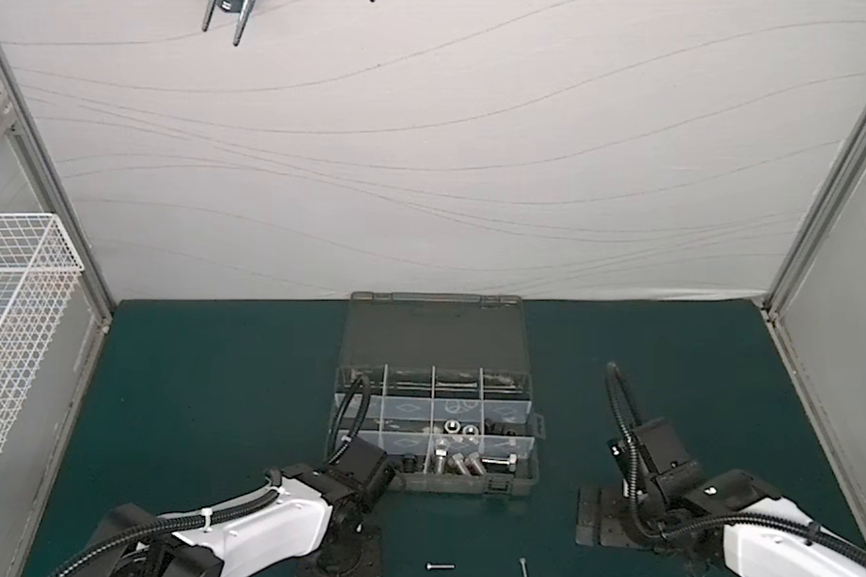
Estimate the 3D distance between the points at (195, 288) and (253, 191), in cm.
25.1
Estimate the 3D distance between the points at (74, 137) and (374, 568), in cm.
74.6
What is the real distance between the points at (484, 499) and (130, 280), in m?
0.724
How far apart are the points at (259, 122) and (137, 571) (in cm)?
70.2
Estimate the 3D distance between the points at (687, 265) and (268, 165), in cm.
72.9
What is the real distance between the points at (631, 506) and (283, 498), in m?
0.385
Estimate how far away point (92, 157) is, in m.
1.041
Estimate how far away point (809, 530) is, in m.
0.546
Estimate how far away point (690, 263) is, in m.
1.227
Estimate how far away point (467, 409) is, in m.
1.080
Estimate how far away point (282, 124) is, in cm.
100.7
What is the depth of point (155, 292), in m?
1.268
